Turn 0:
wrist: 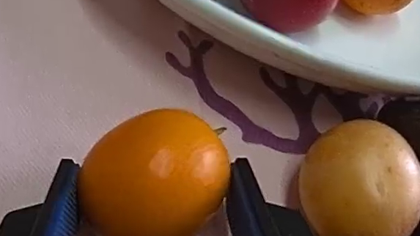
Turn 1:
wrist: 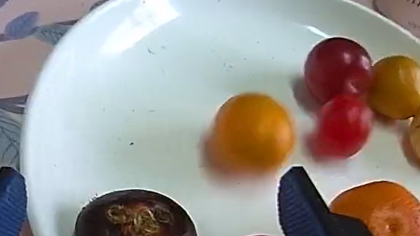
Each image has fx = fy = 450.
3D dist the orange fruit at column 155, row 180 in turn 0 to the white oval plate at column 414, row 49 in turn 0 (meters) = 0.155
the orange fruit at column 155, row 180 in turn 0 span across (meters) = 0.041
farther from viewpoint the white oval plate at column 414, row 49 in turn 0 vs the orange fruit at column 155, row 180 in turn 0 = white oval plate
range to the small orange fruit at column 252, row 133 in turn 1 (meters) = 0.193
